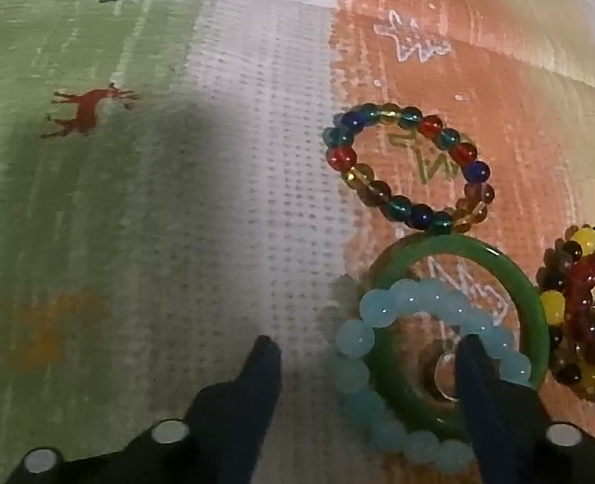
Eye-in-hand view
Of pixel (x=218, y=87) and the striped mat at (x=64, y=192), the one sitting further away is pixel (x=218, y=87).
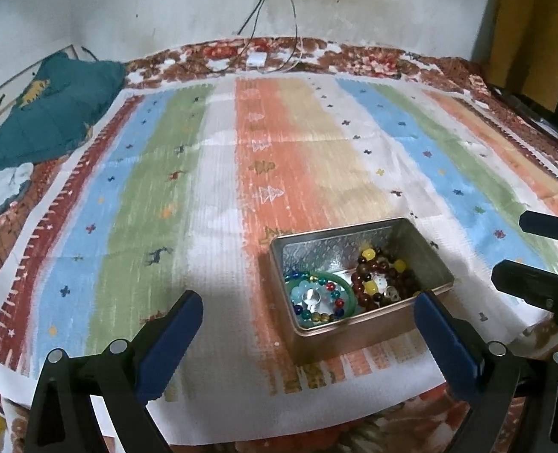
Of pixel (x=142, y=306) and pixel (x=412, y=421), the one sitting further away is pixel (x=142, y=306).
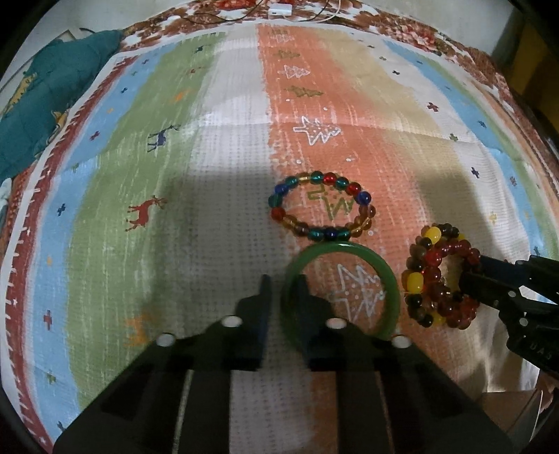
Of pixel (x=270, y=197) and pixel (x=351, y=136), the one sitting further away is pixel (x=351, y=136).
